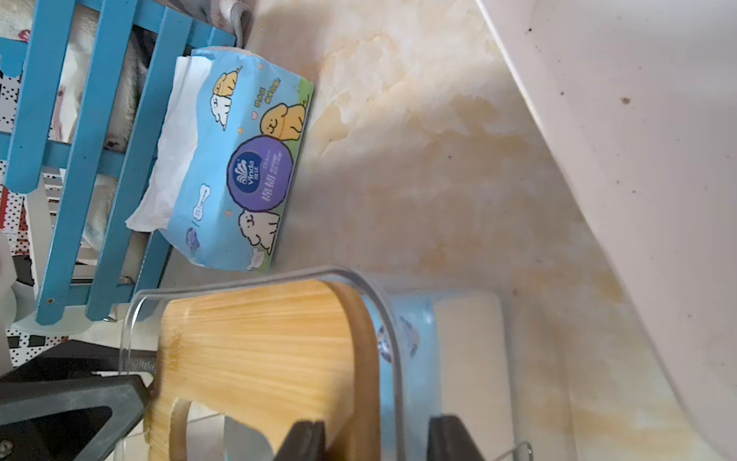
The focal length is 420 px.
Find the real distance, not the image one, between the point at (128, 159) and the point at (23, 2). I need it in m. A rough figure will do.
The actual distance between the point at (128, 159) and the point at (23, 2) is close to 0.13 m.
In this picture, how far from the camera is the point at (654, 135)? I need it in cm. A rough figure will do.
Seen from the camera, the point at (654, 135) lies at a depth of 16 cm.
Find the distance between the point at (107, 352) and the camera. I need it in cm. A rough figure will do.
The point at (107, 352) lies at roughly 24 cm from the camera.
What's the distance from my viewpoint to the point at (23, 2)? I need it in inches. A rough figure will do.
Relative to the camera, the point at (23, 2) sits at a depth of 11 in.
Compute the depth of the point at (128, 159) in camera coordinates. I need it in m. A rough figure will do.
The estimated depth of the point at (128, 159) from the camera is 0.38 m.
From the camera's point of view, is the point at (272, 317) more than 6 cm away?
Yep
